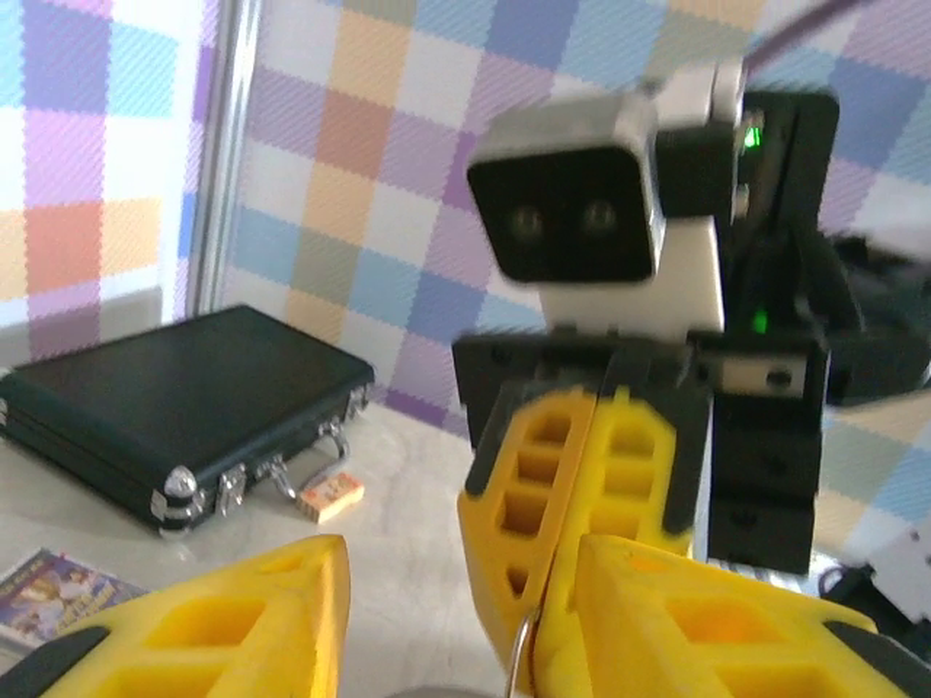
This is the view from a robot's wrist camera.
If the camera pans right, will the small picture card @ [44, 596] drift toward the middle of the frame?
no
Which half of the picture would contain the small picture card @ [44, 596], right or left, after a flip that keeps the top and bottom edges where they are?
right
